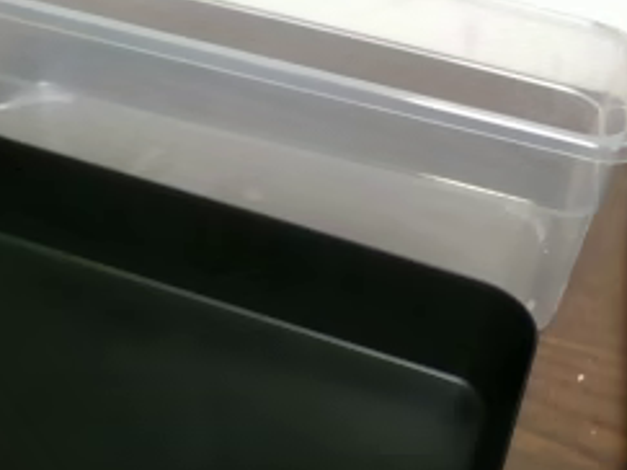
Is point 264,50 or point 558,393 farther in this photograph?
point 264,50

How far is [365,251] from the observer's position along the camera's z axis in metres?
0.31

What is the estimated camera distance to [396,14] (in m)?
0.41

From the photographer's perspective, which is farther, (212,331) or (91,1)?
(91,1)

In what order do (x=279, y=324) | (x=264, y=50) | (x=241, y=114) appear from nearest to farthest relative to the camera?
(x=241, y=114), (x=279, y=324), (x=264, y=50)

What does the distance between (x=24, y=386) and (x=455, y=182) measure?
0.17 metres

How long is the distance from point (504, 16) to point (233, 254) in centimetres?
17.0

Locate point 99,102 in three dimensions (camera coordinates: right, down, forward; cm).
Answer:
(-7.7, -4.8, 33.1)

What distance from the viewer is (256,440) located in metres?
0.28

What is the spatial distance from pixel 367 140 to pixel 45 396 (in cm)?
14.1

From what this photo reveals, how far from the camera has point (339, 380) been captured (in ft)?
1.02

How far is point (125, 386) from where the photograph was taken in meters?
0.30

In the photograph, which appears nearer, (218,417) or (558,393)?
(218,417)

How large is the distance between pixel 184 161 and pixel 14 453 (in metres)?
0.12

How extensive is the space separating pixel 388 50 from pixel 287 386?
18.5 centimetres

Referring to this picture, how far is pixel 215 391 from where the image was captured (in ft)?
0.99

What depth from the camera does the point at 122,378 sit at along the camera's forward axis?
30.5cm

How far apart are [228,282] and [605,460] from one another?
15.9 centimetres

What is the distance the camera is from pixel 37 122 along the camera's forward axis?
1.150ft

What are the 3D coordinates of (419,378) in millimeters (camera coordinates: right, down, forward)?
(41, 55, 315)

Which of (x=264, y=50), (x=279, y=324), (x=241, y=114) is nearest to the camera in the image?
(x=241, y=114)

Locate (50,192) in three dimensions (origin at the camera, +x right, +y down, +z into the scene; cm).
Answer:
(-10.1, -1.6, 34.8)

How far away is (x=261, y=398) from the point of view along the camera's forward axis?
0.989ft
